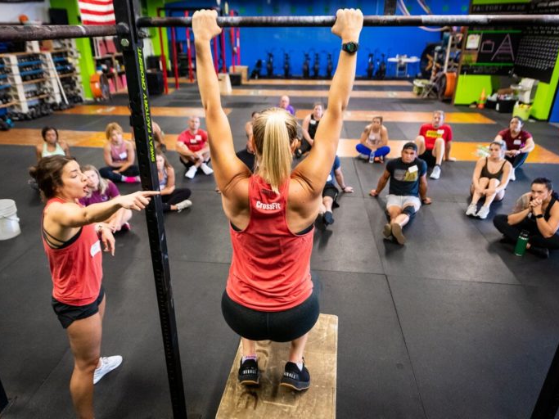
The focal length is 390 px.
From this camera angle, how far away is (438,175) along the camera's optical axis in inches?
257

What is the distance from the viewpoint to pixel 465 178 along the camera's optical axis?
21.4ft

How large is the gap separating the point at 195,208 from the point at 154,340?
262cm

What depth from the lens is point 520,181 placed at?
6.33 m

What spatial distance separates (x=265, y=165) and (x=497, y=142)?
4.91 m

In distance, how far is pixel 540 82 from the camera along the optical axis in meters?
9.91

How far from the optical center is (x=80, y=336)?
2.08m

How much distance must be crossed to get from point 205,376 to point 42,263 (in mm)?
2486

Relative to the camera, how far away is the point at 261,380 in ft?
6.99

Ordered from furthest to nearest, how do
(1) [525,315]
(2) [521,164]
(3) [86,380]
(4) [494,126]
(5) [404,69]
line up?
(5) [404,69] > (4) [494,126] > (2) [521,164] > (1) [525,315] > (3) [86,380]

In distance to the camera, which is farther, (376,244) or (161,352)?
(376,244)

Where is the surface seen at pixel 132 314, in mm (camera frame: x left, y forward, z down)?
(1286, 3362, 923)

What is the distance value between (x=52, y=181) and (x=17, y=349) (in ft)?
6.06

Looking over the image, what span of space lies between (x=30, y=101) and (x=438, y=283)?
1221 centimetres

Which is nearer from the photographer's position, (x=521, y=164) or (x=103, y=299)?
(x=103, y=299)

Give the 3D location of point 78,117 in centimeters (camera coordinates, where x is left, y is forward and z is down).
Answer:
(561, 1065, -257)

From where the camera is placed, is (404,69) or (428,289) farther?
(404,69)

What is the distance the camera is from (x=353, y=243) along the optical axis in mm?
4564

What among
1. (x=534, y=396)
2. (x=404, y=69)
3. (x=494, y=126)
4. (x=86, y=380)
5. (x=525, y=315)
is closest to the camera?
(x=86, y=380)

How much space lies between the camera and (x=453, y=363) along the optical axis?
114 inches

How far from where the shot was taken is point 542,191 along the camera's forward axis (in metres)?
4.02

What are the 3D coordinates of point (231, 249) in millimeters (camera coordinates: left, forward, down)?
(557, 4428, 457)

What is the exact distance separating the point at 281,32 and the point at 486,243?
52.6 ft
